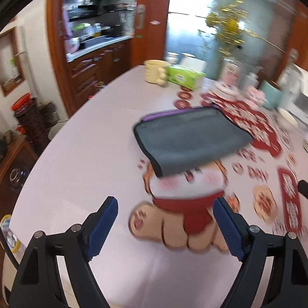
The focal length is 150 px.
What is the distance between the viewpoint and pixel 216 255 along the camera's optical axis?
19.4 cm

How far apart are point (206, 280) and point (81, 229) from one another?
23.5 cm

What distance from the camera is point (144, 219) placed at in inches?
9.29

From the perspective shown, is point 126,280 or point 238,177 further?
point 238,177

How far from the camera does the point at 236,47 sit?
43.9 cm

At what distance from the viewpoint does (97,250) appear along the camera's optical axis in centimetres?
6.8

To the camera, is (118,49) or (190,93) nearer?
(190,93)

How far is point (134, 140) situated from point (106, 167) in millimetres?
95

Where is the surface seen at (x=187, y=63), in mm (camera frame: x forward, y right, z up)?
(516, 133, 382)

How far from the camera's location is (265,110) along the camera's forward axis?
52.5 cm

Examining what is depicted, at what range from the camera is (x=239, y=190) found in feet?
0.90

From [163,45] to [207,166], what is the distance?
65.6 cm

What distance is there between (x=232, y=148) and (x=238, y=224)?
0.30 metres

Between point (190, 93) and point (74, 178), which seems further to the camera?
point (190, 93)

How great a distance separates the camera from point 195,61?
499 mm

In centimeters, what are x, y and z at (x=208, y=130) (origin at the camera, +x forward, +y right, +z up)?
(36.7, 14.5, 6.4)

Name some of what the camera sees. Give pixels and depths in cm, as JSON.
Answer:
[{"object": "towel", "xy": [188, 139], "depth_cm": 33.9}, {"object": "pink printed cover", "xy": [75, 180], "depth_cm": 27.4}]

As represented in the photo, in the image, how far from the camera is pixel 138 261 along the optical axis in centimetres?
19.0
